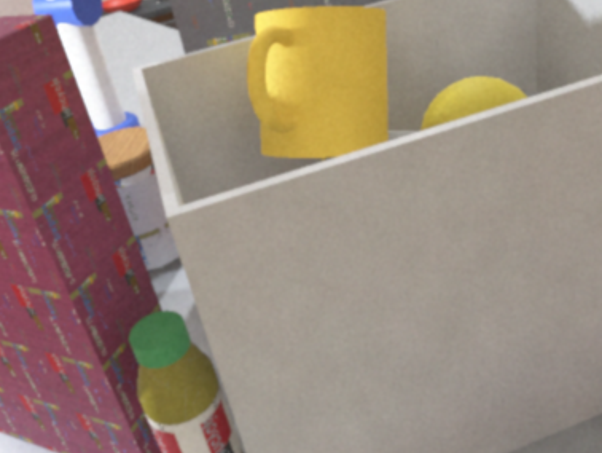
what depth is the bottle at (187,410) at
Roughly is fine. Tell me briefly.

From the lens, the bottle at (187,410) is about 14 inches away.

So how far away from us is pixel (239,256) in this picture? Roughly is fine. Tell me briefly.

The distance from the camera to pixel (239,256) is 11 inches.

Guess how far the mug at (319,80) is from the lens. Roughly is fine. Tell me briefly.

The z-distance from the camera to the mug at (319,80) is 14 inches.

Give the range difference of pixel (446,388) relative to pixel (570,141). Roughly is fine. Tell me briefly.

From the camera, pixel (446,388) is more distant than pixel (570,141) by 2 inches.

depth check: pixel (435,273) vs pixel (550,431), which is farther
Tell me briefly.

Of pixel (435,273) and pixel (550,431), the one with the larger depth is pixel (550,431).

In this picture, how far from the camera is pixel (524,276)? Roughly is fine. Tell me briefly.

Pixel (524,276) sits 13 inches from the camera.

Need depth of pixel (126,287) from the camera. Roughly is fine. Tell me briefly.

The depth of pixel (126,287) is 15 inches.

